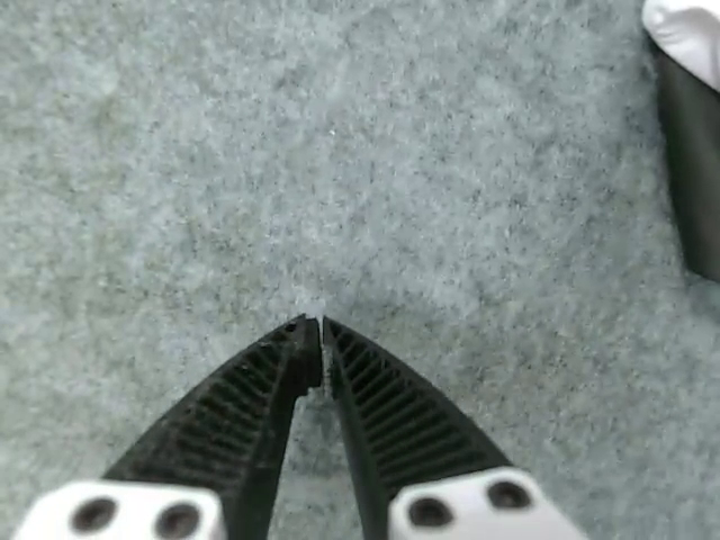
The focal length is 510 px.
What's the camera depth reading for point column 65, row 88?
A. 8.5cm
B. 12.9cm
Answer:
B. 12.9cm
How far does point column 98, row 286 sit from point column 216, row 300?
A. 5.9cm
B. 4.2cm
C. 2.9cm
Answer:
C. 2.9cm
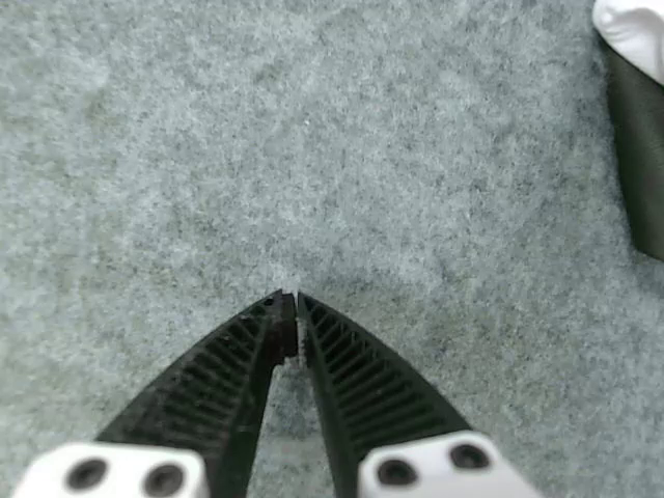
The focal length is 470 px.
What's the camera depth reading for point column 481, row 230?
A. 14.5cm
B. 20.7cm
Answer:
A. 14.5cm
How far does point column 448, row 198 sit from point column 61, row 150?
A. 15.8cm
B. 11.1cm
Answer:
B. 11.1cm
